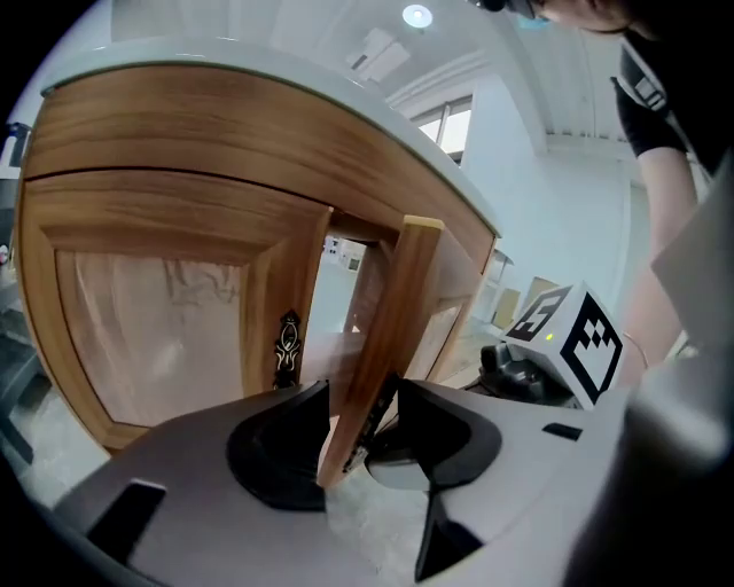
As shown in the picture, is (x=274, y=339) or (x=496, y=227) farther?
(x=496, y=227)

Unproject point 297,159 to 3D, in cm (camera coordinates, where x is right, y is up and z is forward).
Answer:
(-4.2, 8.4, 8.7)

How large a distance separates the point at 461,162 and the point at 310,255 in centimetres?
344.3

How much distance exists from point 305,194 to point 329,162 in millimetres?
28

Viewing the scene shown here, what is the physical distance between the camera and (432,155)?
0.129 meters

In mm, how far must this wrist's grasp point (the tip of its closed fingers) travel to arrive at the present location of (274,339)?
80

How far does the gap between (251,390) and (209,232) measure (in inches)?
5.50

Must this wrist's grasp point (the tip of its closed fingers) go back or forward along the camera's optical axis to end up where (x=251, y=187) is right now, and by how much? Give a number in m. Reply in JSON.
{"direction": "back", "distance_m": 0.029}

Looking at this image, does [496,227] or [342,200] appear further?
[496,227]

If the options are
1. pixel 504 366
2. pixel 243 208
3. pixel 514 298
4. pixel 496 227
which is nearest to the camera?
pixel 243 208

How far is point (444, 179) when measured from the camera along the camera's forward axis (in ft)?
0.486

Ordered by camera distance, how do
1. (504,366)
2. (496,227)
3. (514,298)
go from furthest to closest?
(514,298), (496,227), (504,366)

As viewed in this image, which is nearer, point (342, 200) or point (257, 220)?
point (257, 220)

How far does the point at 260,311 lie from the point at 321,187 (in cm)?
9.4

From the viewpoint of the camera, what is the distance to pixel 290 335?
0.418ft

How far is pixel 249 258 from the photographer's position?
9.6cm

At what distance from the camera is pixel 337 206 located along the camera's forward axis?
0.112 m

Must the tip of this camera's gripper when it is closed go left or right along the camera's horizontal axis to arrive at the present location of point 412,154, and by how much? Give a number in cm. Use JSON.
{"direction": "right", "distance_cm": 3.3}

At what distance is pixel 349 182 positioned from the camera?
0.109 meters

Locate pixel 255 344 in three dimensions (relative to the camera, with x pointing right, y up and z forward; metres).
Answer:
(-0.083, -0.037, 0.116)

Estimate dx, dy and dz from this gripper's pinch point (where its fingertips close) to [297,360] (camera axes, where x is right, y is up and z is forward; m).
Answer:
(-0.066, -0.003, 0.028)

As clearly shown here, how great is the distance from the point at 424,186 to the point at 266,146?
0.435ft

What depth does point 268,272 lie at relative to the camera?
0.105 m

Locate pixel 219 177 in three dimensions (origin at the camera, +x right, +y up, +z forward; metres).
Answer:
(-0.082, 0.067, 0.069)

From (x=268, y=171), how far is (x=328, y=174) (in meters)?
0.038

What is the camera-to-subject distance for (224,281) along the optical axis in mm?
92

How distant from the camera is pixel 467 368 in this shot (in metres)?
0.868
